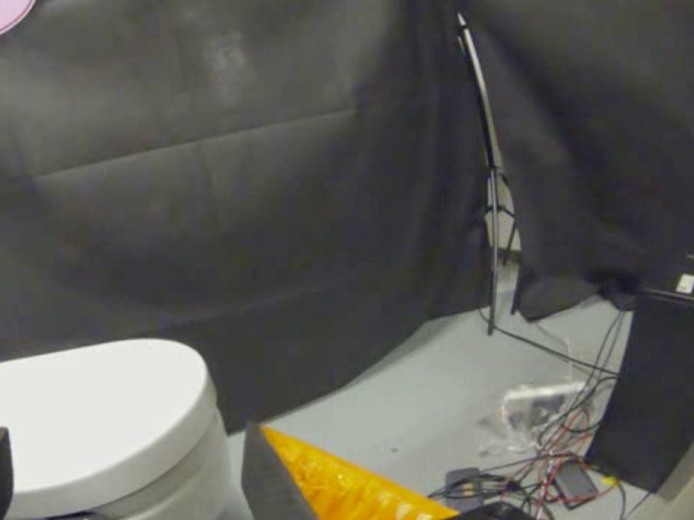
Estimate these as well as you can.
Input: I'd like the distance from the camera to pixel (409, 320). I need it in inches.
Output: Approx. 46.4 in.
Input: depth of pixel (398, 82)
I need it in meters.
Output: Approx. 0.975 m.
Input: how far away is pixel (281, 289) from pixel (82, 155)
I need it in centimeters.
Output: Approx. 48.1 cm.
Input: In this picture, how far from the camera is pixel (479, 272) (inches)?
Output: Approx. 51.5 in.
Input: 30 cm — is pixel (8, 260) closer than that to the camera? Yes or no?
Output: No.
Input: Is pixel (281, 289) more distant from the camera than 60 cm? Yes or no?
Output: Yes.
